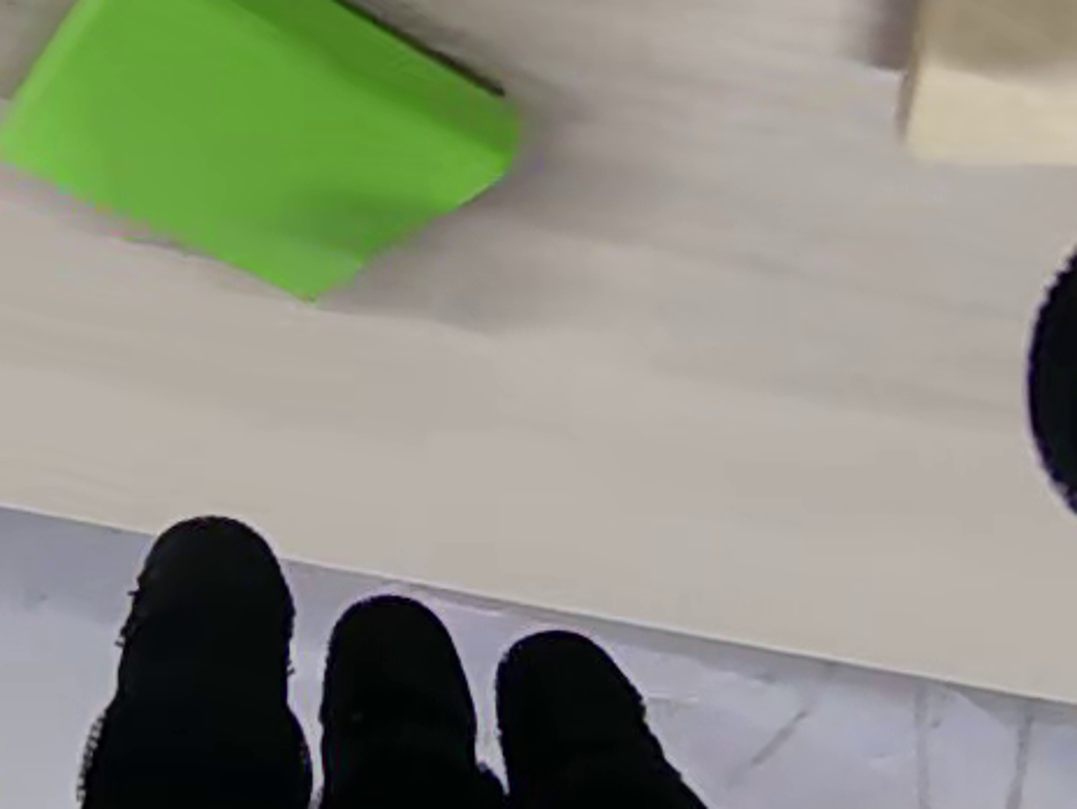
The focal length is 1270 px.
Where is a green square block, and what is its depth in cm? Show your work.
Pixel: (230, 112)
Endpoints: (65, 18), (425, 224)
Span in the image = sqrt((425 - 65)**2 + (224 - 18)**2) = 415 px
True span ~ 4.8 cm
Depth = focal length * true span / span in the image = 1270 * 4.8 / 415 = 14.7 cm
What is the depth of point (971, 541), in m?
0.26
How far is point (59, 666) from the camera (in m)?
0.36
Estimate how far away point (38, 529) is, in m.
0.38
